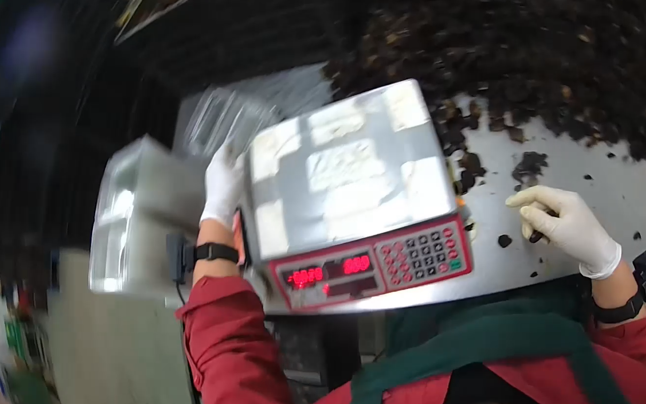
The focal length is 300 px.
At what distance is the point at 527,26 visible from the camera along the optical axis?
0.376 meters

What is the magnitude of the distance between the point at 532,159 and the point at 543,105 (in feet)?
0.358

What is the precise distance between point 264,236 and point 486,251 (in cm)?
34.7

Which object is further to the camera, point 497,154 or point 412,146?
point 497,154

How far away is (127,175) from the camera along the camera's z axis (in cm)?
44.2

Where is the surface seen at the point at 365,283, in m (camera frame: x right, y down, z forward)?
(0.062, 0.123, 0.438)

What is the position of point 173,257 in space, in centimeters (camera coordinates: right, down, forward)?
(-21.6, 8.1, 38.8)

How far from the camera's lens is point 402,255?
414mm

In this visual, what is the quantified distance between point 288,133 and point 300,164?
6.3 centimetres

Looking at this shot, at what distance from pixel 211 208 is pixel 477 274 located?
1.396 feet

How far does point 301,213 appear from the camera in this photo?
0.436 meters

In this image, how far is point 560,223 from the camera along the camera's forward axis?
24.6 cm

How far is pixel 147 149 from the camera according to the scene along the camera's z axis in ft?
1.571

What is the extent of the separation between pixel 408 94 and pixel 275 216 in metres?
0.272

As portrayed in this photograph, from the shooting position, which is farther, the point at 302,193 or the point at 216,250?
the point at 302,193

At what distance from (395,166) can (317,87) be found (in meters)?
0.312

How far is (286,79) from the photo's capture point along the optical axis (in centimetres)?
65.5

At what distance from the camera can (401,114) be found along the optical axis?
0.413 metres

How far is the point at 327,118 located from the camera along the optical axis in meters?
0.461

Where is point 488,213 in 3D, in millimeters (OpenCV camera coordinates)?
(265, 21, 433)

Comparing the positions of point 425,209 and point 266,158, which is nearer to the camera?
point 425,209
